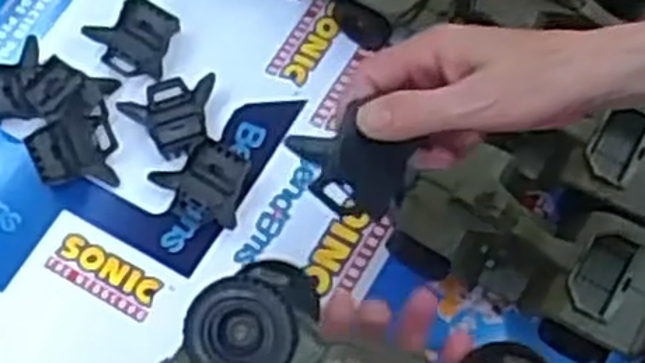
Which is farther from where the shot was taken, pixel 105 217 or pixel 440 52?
pixel 105 217

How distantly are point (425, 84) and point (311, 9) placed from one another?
27.5cm

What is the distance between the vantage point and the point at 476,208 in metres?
0.594

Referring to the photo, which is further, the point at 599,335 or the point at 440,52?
the point at 599,335

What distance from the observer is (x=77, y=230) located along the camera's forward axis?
26.39 inches

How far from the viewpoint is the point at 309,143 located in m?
0.464

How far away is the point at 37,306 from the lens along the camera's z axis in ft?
2.148

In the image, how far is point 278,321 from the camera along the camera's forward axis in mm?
389

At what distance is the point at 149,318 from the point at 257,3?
24.8 cm

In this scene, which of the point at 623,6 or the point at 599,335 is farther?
the point at 623,6

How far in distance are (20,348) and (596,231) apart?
373mm

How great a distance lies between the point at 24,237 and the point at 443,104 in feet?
1.145

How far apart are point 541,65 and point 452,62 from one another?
4.2 cm

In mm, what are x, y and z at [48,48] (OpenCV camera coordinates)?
(-191, -93, 700)

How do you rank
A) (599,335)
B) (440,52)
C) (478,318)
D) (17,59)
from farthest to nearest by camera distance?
(17,59) → (478,318) → (599,335) → (440,52)

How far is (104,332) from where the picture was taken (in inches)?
25.48

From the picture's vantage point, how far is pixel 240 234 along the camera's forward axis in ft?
2.178

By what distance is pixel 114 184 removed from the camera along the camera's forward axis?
26.85 inches

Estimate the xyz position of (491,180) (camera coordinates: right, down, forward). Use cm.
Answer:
(10.5, -0.1, 60.9)

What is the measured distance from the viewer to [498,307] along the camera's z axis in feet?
2.115

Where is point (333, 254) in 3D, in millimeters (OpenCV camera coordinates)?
(7, 49, 662)

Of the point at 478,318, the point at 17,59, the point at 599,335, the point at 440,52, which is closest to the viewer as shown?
the point at 440,52

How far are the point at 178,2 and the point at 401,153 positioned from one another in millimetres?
331
